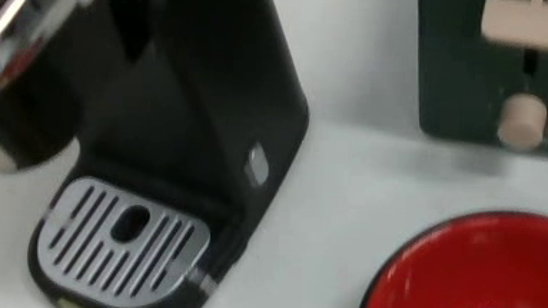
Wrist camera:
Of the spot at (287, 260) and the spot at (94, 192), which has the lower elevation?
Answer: spot at (287, 260)
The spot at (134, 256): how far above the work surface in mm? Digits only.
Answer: 24
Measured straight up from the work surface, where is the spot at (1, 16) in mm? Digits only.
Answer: 233
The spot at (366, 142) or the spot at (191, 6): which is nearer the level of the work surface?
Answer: spot at (366, 142)
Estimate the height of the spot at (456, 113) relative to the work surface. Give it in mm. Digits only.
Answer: 36
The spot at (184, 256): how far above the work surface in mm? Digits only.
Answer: 25
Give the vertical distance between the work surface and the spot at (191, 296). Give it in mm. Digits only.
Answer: 17
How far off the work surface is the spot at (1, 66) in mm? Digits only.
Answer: 221
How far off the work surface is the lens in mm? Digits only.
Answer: 464
